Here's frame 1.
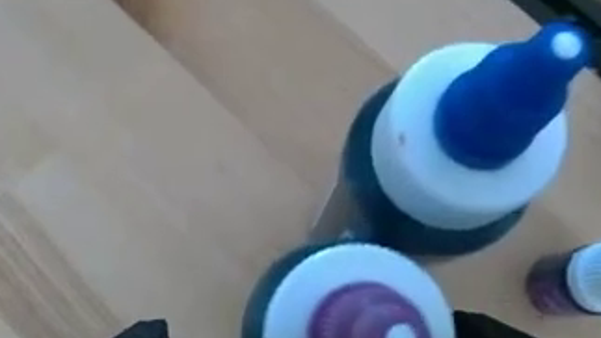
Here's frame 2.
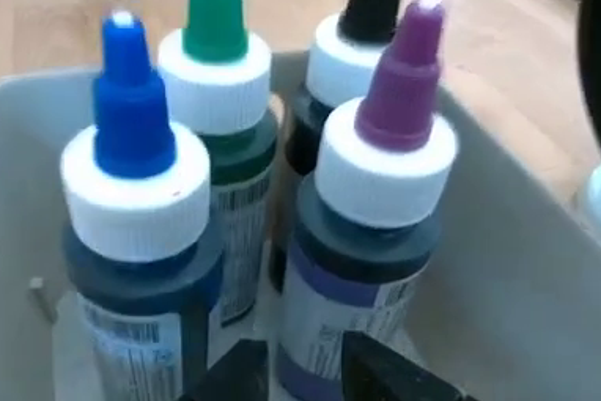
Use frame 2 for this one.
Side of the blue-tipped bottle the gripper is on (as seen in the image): right
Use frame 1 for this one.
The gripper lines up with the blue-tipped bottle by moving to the right.
